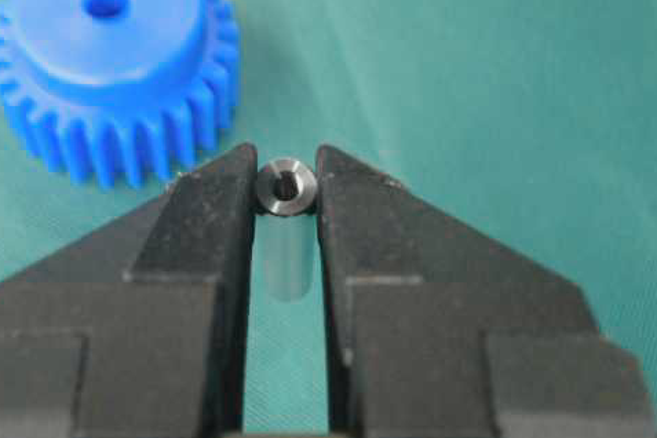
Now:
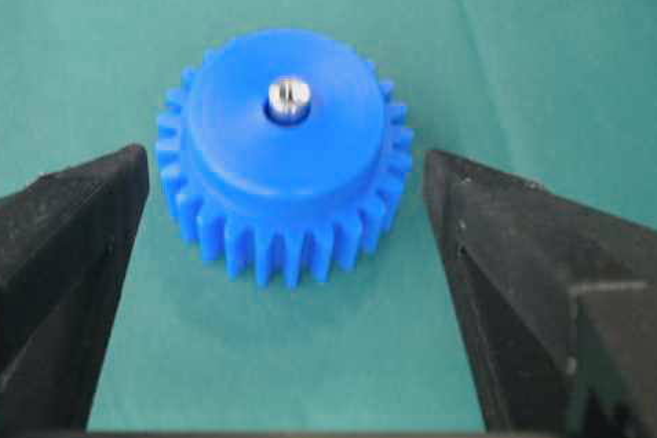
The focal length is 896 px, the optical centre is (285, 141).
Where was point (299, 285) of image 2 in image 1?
[144, 185]
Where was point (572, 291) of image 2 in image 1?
on the gripper
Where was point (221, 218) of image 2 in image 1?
[51, 115]
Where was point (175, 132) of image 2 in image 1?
[2, 40]
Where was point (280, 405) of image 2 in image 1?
hidden
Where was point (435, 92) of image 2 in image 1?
[269, 0]
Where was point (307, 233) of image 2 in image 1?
[137, 124]
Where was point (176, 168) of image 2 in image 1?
[5, 73]
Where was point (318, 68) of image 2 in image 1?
out of view
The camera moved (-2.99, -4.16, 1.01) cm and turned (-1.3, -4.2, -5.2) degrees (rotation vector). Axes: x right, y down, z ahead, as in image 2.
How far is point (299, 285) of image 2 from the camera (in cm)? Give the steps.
Match in image 1: (144, 185)
Lens distortion: small
Without the rotation = (144, 185) rotated by (1.3, 4.2, 5.2) degrees = (208, 154)
Parallax in y = 154 − 285 = -131 px
Pixels from centre = 154 − 141 = 13 px
Depth = (focal length × move down − pixels from centre × move ahead) / parallax = (896 × (-4.16) − 13 × 1.01) / (-131) = (-3727.36 − 13.13) / (-131) = -3740.49 / (-131) = 28.6 cm
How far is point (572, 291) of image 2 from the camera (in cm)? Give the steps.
Match in image 1: it moves with the camera, so can't triangulate
Depth by eye ≈ 9.8 cm
